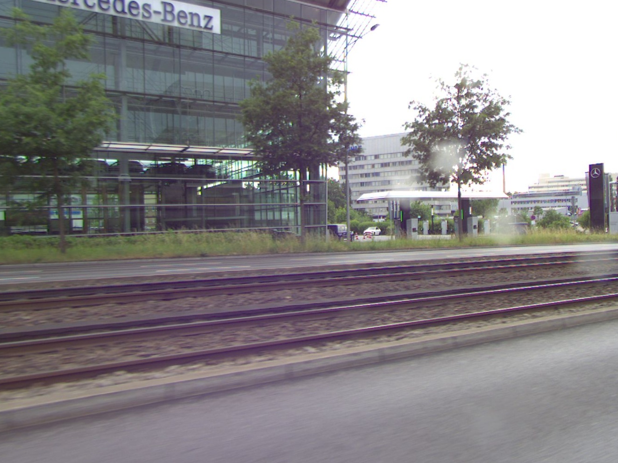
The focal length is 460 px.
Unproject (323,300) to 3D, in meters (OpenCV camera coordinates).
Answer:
(0.26, 1.20, 8.38)

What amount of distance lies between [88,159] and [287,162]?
9282 mm

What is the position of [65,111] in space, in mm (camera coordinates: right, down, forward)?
(-9850, -4671, 18753)

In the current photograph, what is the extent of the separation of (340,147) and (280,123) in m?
3.75

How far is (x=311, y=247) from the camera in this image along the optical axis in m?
24.2

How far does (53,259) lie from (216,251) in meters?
6.56

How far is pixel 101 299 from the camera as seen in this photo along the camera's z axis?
7.84 meters

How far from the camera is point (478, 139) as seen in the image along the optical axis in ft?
96.9

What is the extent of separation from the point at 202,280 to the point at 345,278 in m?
3.17

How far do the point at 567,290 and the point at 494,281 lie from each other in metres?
1.52

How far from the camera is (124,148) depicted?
3272 cm

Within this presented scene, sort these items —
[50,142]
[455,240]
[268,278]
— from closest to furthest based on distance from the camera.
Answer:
[268,278] → [50,142] → [455,240]

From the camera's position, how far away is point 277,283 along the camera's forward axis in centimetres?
944

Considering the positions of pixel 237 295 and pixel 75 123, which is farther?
pixel 75 123

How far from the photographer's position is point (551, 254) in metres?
16.6

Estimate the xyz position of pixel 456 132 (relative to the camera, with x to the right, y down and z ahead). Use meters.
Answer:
(9.97, -6.45, 30.79)

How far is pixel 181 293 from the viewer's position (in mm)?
8354

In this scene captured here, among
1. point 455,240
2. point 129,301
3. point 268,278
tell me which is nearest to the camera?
point 129,301

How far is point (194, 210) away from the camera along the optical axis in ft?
196

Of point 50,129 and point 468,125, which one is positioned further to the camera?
point 468,125

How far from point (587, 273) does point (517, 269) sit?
2331 millimetres

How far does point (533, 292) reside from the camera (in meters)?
9.91
